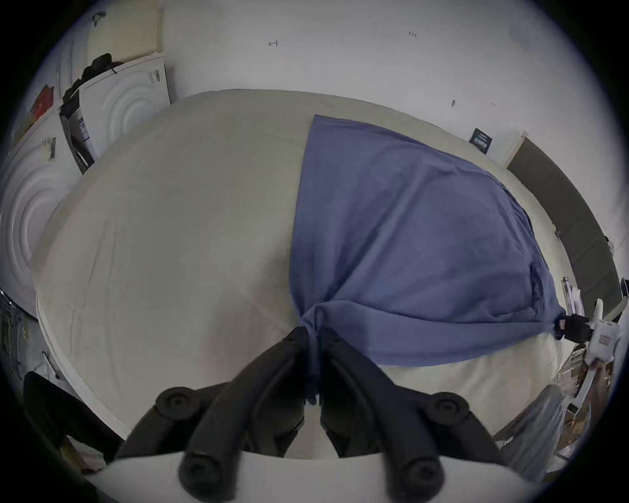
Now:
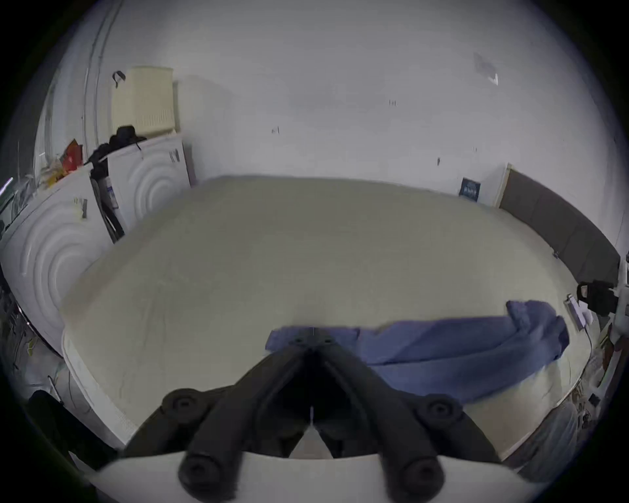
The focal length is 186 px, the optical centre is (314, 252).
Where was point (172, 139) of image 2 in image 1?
[152, 60]
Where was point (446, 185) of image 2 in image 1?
[457, 129]
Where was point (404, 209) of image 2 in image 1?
[415, 134]
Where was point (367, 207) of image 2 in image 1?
[374, 122]
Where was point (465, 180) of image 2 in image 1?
[477, 130]
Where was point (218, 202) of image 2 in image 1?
[199, 111]
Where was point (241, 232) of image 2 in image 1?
[222, 131]
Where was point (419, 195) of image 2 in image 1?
[429, 129]
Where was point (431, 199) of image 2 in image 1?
[441, 136]
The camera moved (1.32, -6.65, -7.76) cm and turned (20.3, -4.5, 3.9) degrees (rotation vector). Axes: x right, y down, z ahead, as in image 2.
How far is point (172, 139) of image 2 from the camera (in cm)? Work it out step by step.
Same point in image 1: (152, 60)
Lens distortion: too large to triangulate
Estimated depth ≈ 73.1 cm
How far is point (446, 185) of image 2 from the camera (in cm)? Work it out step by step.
Same point in image 1: (457, 129)
Lens distortion: too large to triangulate
Estimated depth ≈ 95.6 cm
